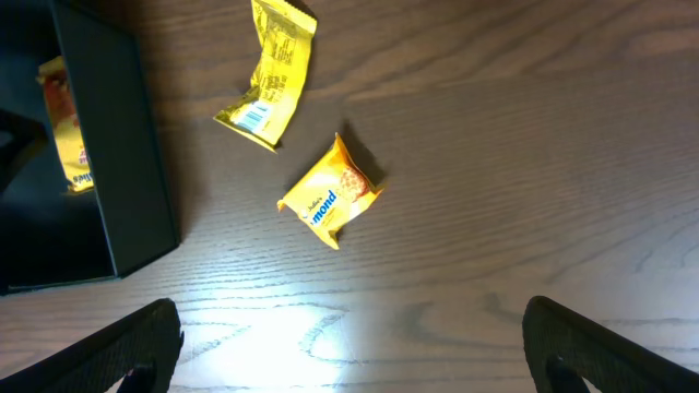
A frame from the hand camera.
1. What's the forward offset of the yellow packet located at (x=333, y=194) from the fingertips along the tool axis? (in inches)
About 7.0 inches along the axis.
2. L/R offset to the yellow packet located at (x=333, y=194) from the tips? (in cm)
Best guess: 1.1 centimeters to the left.
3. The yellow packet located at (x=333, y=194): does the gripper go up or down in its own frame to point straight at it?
You'd move down.
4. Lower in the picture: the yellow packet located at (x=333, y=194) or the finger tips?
In the picture, the finger tips appear lower than the yellow packet located at (x=333, y=194).
